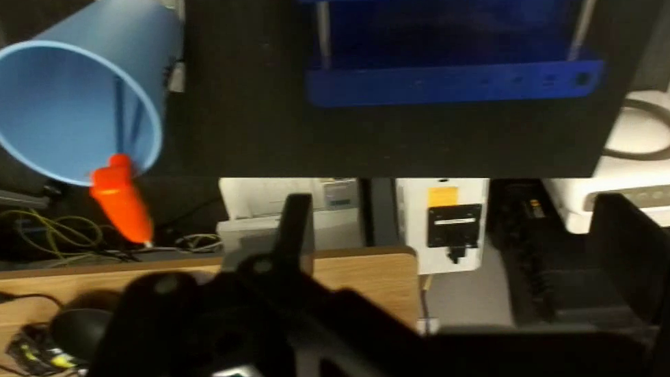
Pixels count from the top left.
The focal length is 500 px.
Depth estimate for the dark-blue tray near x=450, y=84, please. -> 36.0 cm, roughly.
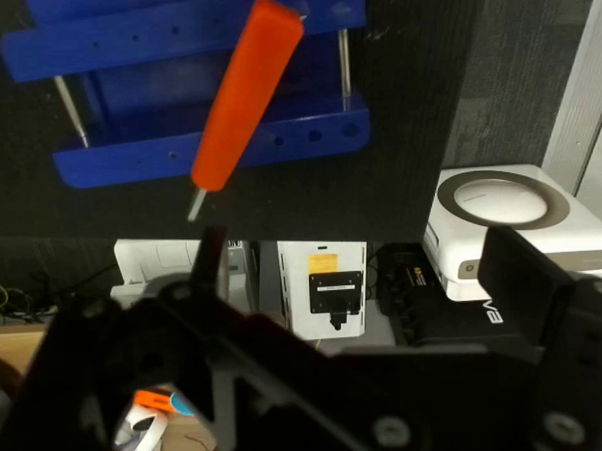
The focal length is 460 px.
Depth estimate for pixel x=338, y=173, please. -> 38.6 cm, roughly.
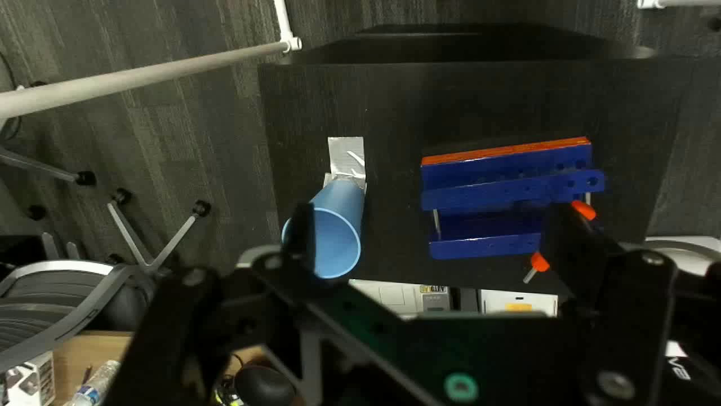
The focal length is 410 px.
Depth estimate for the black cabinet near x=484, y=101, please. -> 50.2 cm, roughly.
